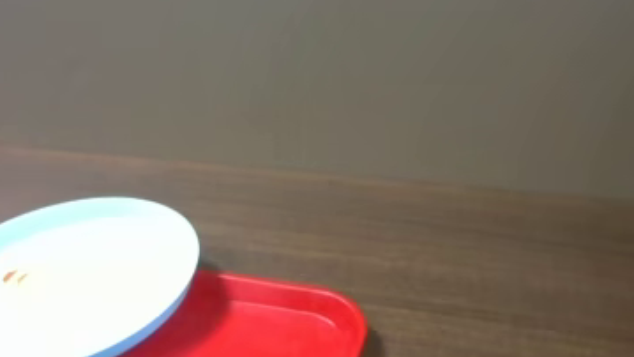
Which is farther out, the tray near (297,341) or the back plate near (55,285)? The back plate.
